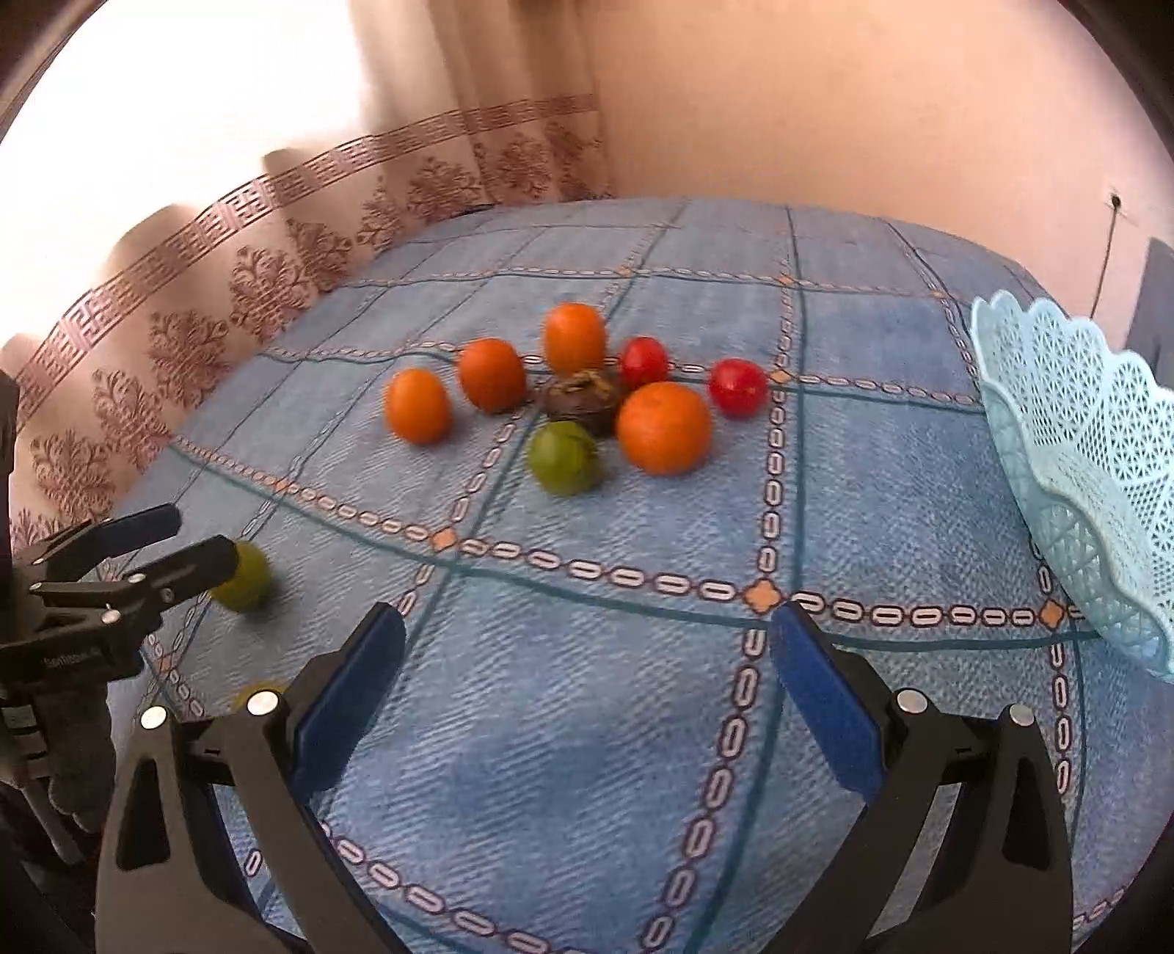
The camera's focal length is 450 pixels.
Operator: In camera terms, the target is the green fruit at [564, 461]: what left/right, up/down and forward/back move should the small orange at [417, 412] make to get there?
Robot: right 0.073 meters, down 0.026 meters and back 0.040 meters
Operator: In this gripper camera view, is the green fruit at [564, 461] too wide to fit between fingers that open to 0.015 meters? Return a boolean.
Robot: true
